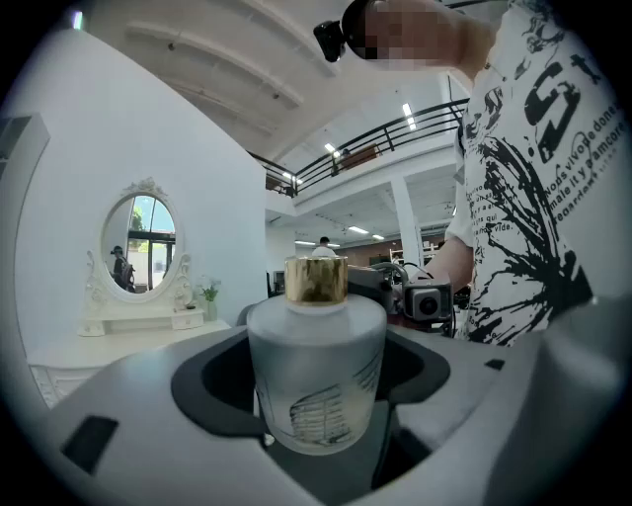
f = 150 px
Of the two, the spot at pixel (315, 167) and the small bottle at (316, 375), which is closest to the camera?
Checking the spot at pixel (315, 167) against the small bottle at (316, 375), the one with less depth is the small bottle at (316, 375).

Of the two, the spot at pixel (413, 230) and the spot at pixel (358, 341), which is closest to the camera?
Checking the spot at pixel (413, 230) against the spot at pixel (358, 341), the one with less depth is the spot at pixel (358, 341).

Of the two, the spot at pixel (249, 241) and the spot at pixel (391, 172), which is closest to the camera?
Checking the spot at pixel (249, 241) against the spot at pixel (391, 172), the one with less depth is the spot at pixel (249, 241).

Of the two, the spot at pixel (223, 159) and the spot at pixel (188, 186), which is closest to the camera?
Checking the spot at pixel (223, 159) against the spot at pixel (188, 186), the one with less depth is the spot at pixel (188, 186).

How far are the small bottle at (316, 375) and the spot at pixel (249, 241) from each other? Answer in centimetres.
Straight-line distance, the small bottle at (316, 375) to the spot at pixel (249, 241): 123.9 cm.

